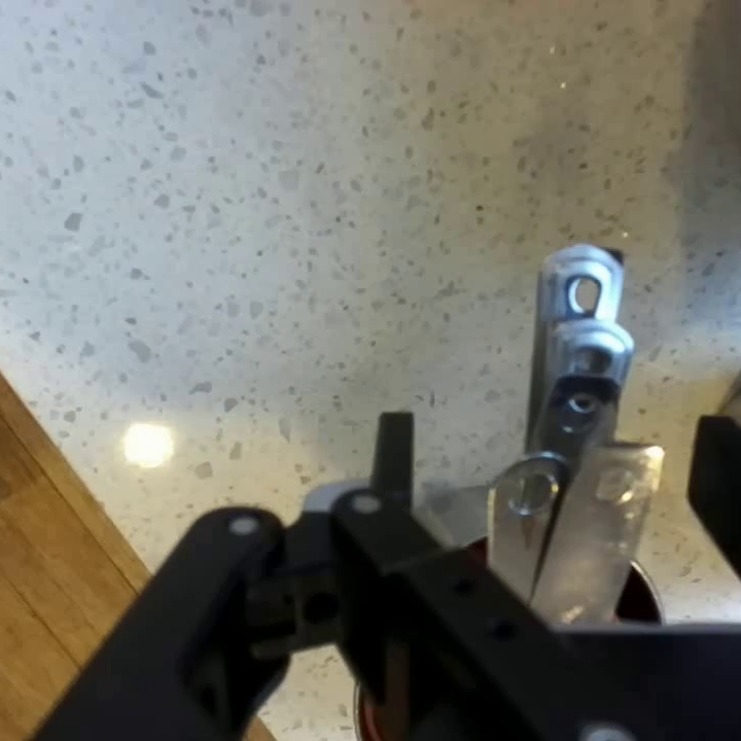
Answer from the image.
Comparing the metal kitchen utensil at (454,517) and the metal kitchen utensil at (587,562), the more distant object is the metal kitchen utensil at (454,517).
